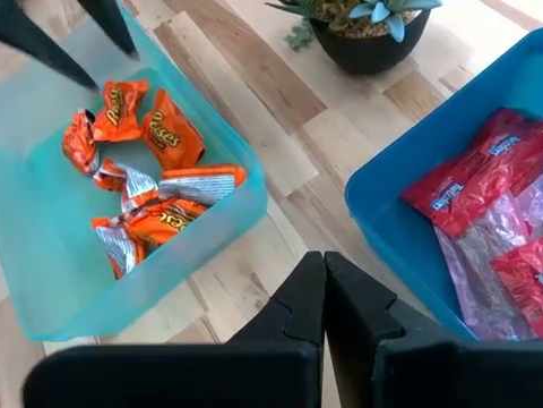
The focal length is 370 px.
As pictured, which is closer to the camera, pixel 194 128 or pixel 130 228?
pixel 130 228

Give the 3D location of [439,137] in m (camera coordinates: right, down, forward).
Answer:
(0.117, -0.046, 0.247)

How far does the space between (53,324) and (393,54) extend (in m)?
0.33

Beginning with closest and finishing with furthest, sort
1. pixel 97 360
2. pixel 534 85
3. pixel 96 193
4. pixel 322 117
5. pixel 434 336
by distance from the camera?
pixel 97 360 < pixel 434 336 < pixel 534 85 < pixel 322 117 < pixel 96 193

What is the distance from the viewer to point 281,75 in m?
0.36

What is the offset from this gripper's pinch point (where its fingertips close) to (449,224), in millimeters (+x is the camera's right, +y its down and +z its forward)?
(105, -4, 136)

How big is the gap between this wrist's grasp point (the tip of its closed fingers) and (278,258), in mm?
177

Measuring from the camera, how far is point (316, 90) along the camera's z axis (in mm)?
339

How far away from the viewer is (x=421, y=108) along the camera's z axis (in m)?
0.30

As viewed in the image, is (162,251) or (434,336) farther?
(162,251)

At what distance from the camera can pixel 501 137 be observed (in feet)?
0.84

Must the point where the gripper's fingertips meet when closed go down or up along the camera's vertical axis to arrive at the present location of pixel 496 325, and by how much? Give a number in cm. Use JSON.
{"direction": "down", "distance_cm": 5.7}

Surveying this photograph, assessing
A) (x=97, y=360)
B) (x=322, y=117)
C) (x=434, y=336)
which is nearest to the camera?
(x=97, y=360)

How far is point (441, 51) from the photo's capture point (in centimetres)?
32.1

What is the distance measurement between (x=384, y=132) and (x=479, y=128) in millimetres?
72

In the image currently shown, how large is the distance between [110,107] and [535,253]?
0.37 meters

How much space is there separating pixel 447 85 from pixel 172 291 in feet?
0.94

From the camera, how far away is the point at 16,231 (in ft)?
0.97

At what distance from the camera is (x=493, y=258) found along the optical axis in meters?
0.23

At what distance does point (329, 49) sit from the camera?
12.02 inches

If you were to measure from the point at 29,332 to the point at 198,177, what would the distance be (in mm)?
150

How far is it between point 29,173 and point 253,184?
0.26m

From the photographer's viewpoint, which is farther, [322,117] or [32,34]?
[322,117]

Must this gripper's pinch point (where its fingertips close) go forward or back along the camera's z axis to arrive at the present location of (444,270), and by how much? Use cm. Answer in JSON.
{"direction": "forward", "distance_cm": 13.8}

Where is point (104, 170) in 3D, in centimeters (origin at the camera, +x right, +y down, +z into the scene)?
(-14.4, -2.9, 32.4)

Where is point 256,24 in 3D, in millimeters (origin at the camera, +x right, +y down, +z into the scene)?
(-16, -193, 394)

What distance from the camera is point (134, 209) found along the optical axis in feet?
0.97
